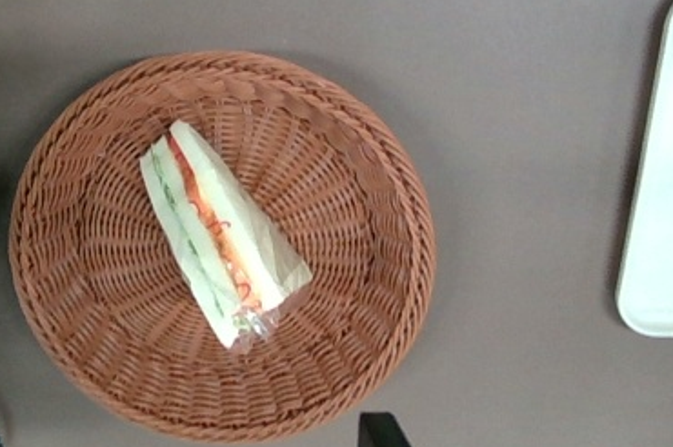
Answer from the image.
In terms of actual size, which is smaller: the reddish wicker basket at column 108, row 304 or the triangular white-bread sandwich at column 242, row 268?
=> the triangular white-bread sandwich
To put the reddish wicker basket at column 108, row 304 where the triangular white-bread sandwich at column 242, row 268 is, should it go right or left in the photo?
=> right
